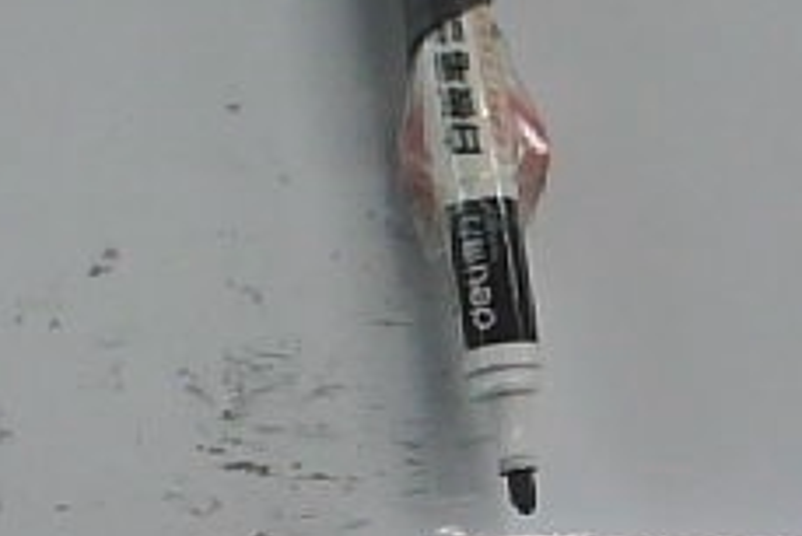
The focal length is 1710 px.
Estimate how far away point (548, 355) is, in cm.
34.2
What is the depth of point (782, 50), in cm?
35.2
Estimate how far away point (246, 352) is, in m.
0.342
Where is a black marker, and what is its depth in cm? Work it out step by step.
Position in the image: (471, 159)
Edges: (404, 178), (547, 144)
Size in the image = √((547 - 404)² + (178 - 144)²) = 147 px
Real size ≈ 3.0 cm
Depth = focal length · real size / size in the image = 1710 · 3.0 / 147 = 34.9 cm
